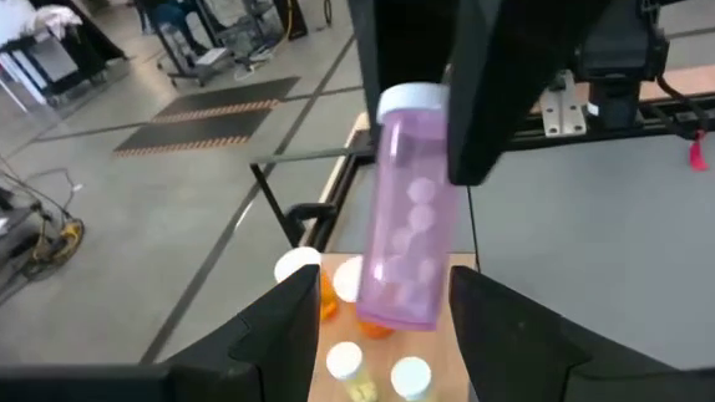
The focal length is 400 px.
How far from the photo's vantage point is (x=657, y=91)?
0.556m

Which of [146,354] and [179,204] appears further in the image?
[179,204]

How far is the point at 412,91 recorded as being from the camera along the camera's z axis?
106 millimetres

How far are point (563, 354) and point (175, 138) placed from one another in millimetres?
3351

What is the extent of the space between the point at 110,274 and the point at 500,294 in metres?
2.356

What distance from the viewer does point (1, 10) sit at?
12.507 feet

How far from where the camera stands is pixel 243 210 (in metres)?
2.103

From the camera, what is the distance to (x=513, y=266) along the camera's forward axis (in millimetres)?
432

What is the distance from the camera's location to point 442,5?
0.134 m

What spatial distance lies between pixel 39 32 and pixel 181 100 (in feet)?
5.999

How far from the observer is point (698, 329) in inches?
13.16

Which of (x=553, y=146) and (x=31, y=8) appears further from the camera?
(x=31, y=8)

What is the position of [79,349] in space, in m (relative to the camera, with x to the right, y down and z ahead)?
(-1.201, 0.639, 1.679)

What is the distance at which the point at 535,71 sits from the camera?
0.096m

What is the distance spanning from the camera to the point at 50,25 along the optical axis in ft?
13.251

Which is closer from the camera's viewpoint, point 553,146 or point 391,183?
point 391,183

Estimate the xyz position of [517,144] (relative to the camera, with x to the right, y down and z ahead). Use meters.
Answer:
(0.224, -0.078, 0.572)

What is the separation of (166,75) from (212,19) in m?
0.980

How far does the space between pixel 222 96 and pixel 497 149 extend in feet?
11.920

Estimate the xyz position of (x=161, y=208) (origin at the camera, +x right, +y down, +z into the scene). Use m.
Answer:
(-1.166, 0.045, 2.361)

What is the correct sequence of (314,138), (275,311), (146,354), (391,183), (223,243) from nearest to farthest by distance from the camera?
(275,311)
(391,183)
(146,354)
(223,243)
(314,138)

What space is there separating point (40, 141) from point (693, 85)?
5019 millimetres

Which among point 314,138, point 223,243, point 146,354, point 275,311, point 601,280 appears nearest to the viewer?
point 275,311
